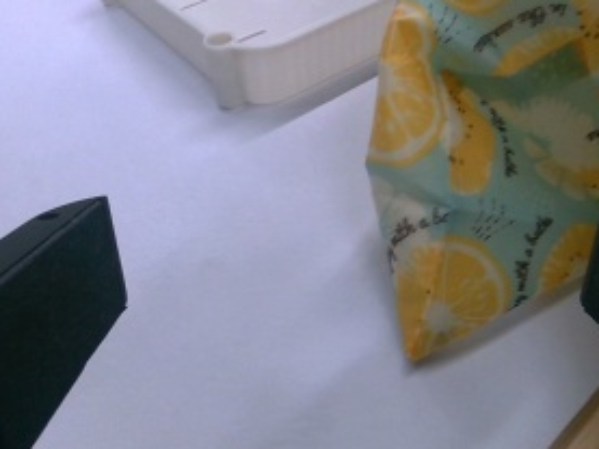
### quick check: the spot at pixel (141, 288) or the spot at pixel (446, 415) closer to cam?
spot at pixel (446, 415)

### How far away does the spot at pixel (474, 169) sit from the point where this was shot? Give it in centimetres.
15.5

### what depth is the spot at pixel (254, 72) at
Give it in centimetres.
23.7

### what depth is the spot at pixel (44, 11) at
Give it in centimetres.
34.6

